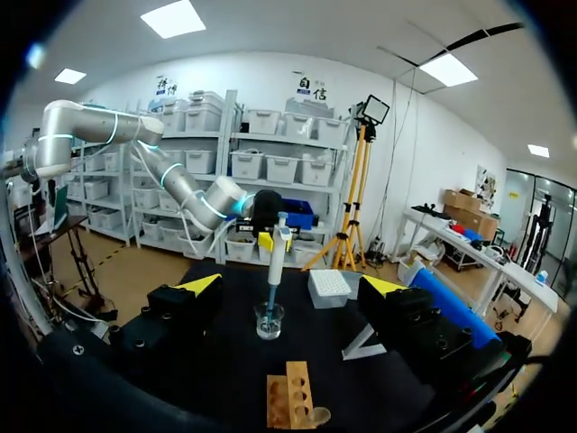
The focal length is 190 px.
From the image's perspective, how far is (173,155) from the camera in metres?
1.611

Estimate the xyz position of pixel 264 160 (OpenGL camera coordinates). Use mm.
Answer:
(-256, 469, -1708)

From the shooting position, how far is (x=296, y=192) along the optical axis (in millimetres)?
2304

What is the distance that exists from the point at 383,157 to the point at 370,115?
1063 millimetres

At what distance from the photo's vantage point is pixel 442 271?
2092 mm

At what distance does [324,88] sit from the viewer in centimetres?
199.6

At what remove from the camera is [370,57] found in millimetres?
1599

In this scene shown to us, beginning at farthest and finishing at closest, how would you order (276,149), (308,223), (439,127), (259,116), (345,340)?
(439,127), (276,149), (308,223), (259,116), (345,340)

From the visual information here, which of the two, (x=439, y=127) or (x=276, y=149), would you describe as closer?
(x=276, y=149)

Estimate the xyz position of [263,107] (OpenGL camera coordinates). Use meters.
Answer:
(-0.340, 1.224, -2.014)

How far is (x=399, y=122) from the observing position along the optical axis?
2.160 meters

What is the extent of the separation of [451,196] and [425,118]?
1.281 m

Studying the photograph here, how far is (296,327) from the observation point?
43.0cm

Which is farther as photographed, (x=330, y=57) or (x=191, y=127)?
(x=330, y=57)

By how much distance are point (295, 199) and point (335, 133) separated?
0.963 m

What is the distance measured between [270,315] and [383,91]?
282.5cm

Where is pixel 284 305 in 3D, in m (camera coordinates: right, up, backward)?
(-0.023, -0.280, -0.515)

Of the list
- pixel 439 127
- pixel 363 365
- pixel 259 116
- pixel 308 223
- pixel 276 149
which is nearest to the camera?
pixel 363 365

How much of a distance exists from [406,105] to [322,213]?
204.7 cm

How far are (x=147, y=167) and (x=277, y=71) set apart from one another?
2.126m

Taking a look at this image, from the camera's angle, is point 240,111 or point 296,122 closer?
point 296,122

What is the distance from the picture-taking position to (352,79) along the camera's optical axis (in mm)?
1977

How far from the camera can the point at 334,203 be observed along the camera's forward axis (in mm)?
2234
